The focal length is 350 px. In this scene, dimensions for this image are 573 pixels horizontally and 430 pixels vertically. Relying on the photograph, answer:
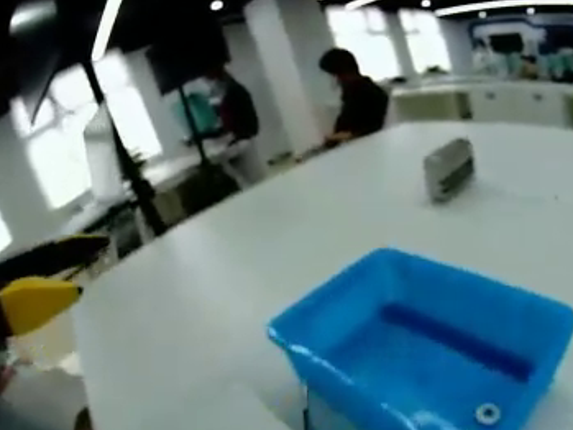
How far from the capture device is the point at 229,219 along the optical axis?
69.3 centimetres

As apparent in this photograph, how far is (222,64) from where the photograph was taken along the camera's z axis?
166.8 cm

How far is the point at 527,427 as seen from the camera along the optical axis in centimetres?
13.6

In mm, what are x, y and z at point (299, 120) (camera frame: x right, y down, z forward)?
(140, -1139, 4062)

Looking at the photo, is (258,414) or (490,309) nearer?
(490,309)

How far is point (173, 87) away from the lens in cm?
169.2

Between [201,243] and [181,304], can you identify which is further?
[201,243]

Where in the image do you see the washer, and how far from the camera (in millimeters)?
(488, 412), 154 millimeters

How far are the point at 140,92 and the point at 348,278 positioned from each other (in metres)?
4.341

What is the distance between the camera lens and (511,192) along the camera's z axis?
1.416 feet

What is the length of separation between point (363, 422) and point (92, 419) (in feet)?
0.883

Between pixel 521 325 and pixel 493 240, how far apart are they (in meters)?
0.182

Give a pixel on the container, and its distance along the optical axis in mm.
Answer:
(424, 348), 223 mm

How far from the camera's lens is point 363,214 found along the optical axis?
500 millimetres

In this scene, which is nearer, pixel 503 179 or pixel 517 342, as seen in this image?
pixel 517 342

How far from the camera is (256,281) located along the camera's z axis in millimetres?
409

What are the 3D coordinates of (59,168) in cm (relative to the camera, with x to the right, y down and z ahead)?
(-261.2, -70.6, 343.5)

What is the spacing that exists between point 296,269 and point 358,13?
18.952 ft

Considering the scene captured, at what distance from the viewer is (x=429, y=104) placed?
3203 millimetres
